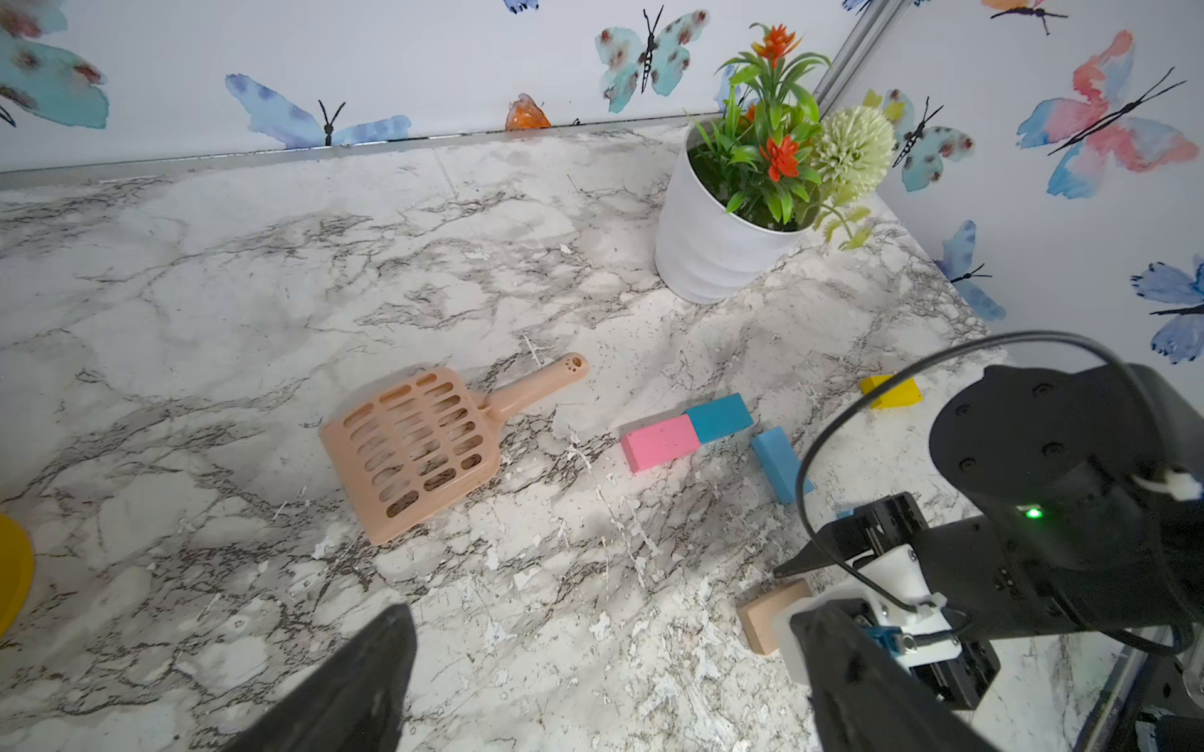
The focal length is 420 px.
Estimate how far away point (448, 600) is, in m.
0.268
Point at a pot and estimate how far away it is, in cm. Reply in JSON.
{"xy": [717, 252], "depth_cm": 35.3}
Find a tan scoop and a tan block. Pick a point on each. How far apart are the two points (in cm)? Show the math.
Tan scoop: at (411, 447), depth: about 27.8 cm
Tan block: at (754, 615), depth: about 30.3 cm
Difference in the image plane: about 26.2 cm
Depth difference = 30.3 - 27.8 = 2.5 cm
Distance = sqrt(difference in the image plane^2 + depth difference^2) = sqrt(26.2^2 + 2.5^2) = 26.3 cm
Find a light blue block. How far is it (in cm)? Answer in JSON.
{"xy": [717, 418], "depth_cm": 36.5}
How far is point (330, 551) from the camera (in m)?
0.261
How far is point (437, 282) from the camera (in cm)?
36.0
